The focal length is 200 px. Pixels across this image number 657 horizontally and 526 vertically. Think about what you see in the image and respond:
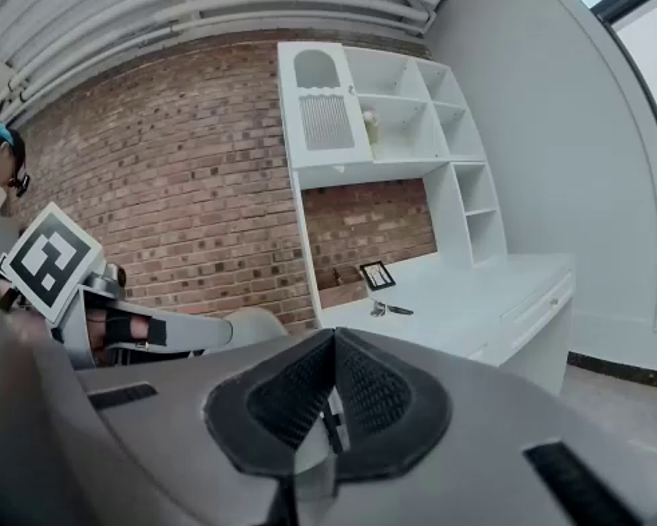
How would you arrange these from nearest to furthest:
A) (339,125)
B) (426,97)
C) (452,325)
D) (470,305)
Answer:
(452,325) < (470,305) < (339,125) < (426,97)

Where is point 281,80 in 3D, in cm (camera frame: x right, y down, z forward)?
(-19.5, -70.8, 59.3)

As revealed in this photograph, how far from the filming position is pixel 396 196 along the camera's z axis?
3.456 ft

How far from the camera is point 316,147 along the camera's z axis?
0.639 meters

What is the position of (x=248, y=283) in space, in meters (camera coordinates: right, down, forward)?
(-0.382, 0.102, 0.940)

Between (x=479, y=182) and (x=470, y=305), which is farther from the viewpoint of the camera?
(x=479, y=182)

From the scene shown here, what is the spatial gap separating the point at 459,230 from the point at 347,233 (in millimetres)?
549

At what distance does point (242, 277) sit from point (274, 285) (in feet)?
0.518

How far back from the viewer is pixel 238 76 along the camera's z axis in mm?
834

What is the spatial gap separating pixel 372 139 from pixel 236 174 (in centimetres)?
69.1

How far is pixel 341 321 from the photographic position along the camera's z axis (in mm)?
602

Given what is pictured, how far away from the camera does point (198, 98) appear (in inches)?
31.69

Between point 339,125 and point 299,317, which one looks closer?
point 339,125

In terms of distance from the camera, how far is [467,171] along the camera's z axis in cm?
90.3

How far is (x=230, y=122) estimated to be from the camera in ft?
2.819

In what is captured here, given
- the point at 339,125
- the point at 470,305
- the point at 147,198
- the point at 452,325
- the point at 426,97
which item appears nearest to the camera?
the point at 452,325

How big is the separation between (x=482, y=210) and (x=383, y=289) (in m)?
0.631

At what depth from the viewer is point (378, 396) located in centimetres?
7.5

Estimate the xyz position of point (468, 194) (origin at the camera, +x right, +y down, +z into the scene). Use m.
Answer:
(0.809, -0.369, 0.966)

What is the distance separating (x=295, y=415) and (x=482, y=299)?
2.034ft

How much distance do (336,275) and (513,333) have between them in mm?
625

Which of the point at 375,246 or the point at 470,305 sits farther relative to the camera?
the point at 375,246

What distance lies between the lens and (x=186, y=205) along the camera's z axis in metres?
0.859
